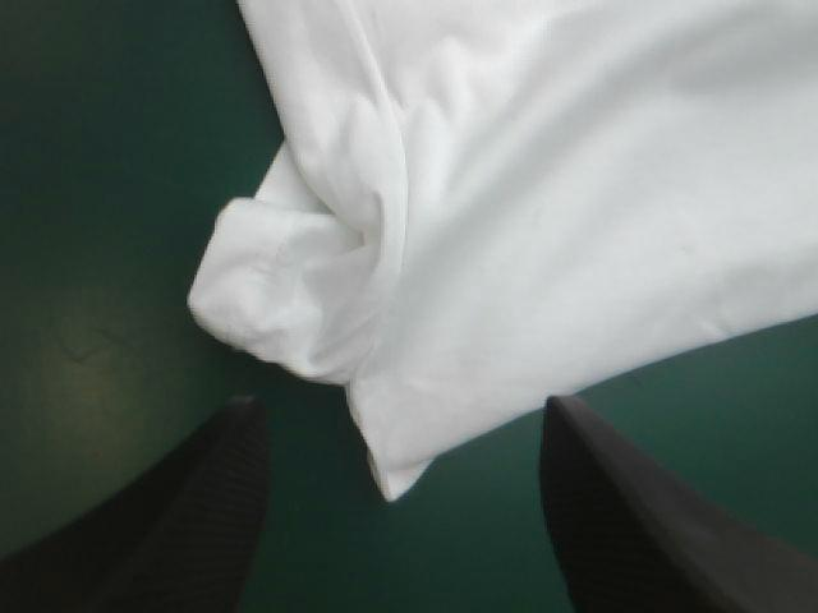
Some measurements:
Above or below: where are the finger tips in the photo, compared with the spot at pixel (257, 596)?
above

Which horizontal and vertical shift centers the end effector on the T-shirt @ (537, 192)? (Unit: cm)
right by 5.3 centimetres and up by 1.3 centimetres

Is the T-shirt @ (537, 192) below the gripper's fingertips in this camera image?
no

